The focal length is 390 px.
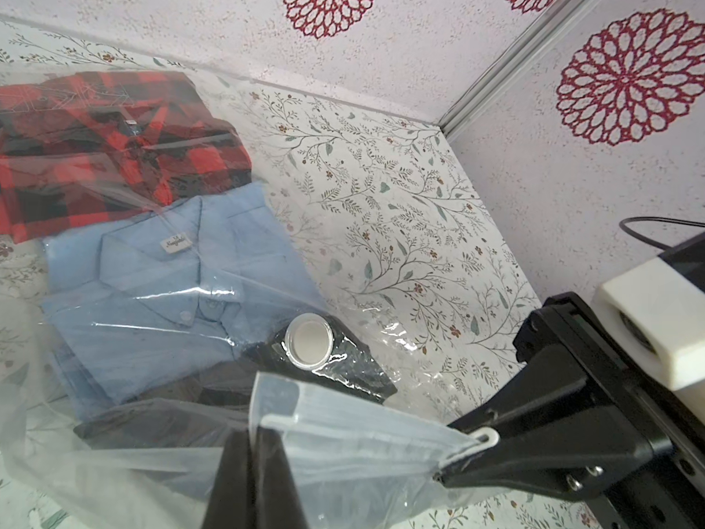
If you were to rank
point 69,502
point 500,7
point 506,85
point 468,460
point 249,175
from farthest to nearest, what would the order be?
1. point 506,85
2. point 500,7
3. point 249,175
4. point 69,502
5. point 468,460

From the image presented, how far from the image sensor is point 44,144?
1.124ft

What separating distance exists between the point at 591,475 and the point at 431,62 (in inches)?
30.56

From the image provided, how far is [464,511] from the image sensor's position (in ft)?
1.588

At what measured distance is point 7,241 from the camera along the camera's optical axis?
0.299m

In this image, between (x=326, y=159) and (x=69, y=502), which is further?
(x=326, y=159)

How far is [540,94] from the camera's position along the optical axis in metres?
0.885

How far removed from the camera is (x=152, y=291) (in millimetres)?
353

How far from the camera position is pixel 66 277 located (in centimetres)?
31.5

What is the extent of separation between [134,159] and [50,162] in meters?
0.087

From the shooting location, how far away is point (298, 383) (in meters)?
0.111

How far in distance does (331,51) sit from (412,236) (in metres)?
0.348

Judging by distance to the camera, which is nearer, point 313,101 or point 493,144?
point 313,101

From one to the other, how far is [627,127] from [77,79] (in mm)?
890

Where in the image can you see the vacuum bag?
[339, 459]

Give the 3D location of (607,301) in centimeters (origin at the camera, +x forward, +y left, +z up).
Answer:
(17.8, -9.4, -1.2)

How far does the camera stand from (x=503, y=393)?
0.226 meters

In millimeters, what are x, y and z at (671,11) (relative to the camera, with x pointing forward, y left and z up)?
(740, -501, 389)
